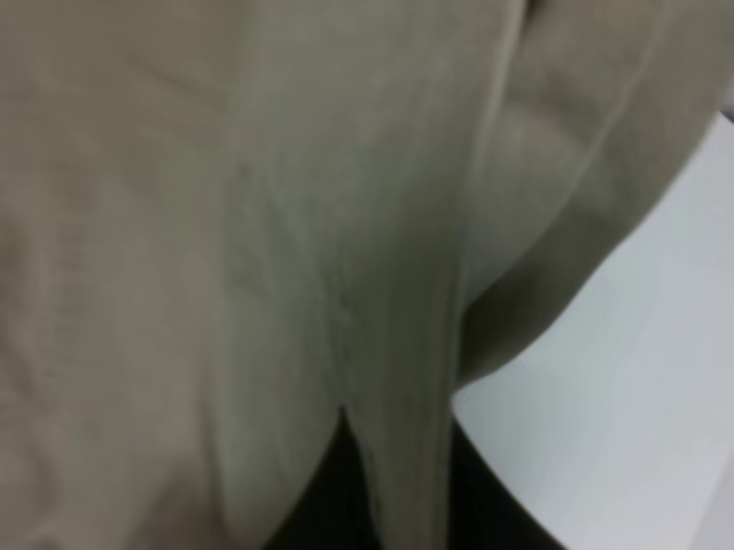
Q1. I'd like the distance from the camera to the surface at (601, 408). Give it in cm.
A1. 40.1

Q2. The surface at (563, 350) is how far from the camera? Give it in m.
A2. 0.378

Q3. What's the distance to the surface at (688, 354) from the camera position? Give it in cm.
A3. 42.5

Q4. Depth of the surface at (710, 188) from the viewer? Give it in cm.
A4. 40.4

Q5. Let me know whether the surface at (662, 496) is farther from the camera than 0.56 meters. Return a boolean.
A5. False

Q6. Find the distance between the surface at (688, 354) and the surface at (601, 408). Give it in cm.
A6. 7.1

